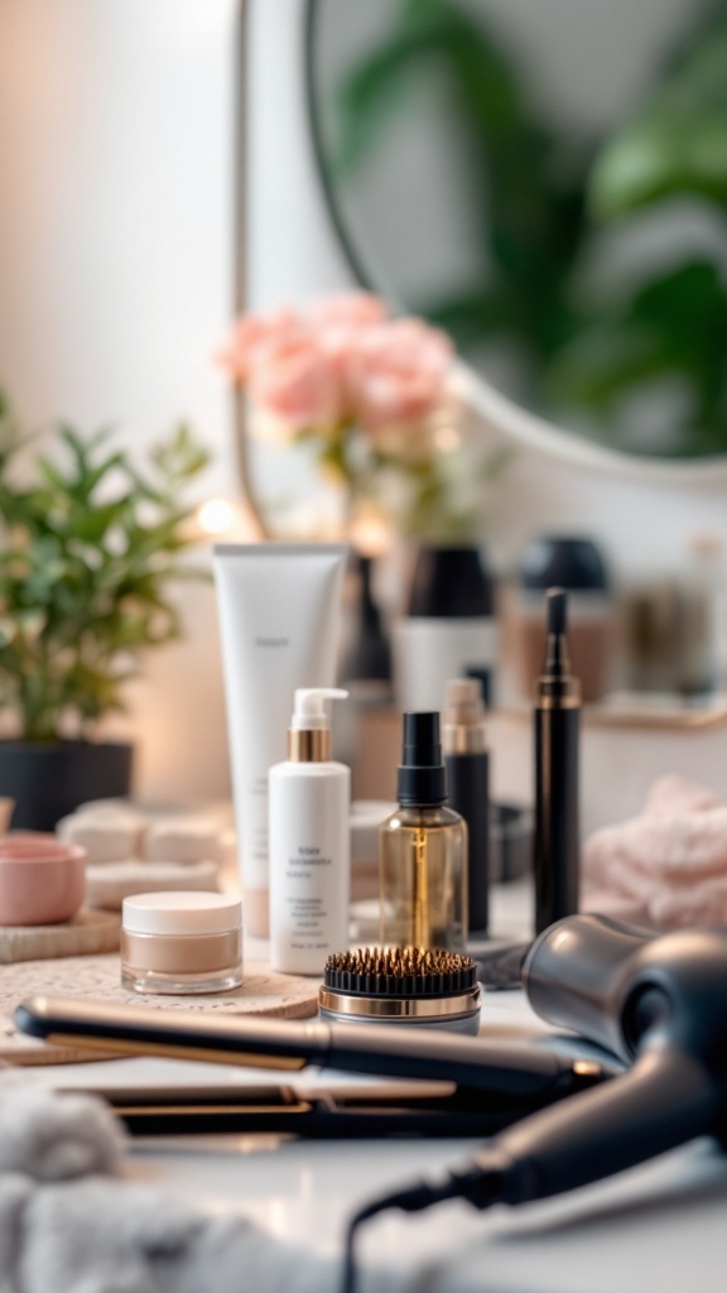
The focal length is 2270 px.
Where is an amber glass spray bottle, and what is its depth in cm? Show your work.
Position in the image: (423, 850)
Edge pixels: (420, 715), (423, 948)
Size in the image = √((423 - 420)² + (948 - 715)²) = 233 px
True size ≈ 11.5 cm
Distance = focal length × true size / size in the image = 2270 × 11.5 / 233 = 112.0 cm
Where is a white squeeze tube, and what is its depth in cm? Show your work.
Position in the image: (268, 676)
Edge pixels: (245, 927), (283, 543)
Size in the image = √((283 - 245)² + (927 - 543)²) = 386 px
True size ≈ 20.5 cm
Distance = focal length × true size / size in the image = 2270 × 20.5 / 386 = 120.6 cm
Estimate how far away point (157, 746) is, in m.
1.665
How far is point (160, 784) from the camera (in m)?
1.666
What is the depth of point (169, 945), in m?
1.050
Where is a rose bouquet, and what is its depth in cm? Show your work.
Position in the image: (365, 412)
Edge pixels: (269, 316), (476, 530)
Size in the image = √((476 - 269)² + (530 - 316)²) = 298 px
True size ≈ 20.4 cm
Distance = focal length × true size / size in the image = 2270 × 20.4 / 298 = 155.4 cm
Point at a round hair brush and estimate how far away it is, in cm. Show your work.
Position in the image: (403, 988)
Edge pixels: (323, 983), (478, 993)
Size in the image = √((478 - 323)² + (993 - 983)²) = 155 px
True size ≈ 6.9 cm
Distance = focal length × true size / size in the image = 2270 × 6.9 / 155 = 101.1 cm
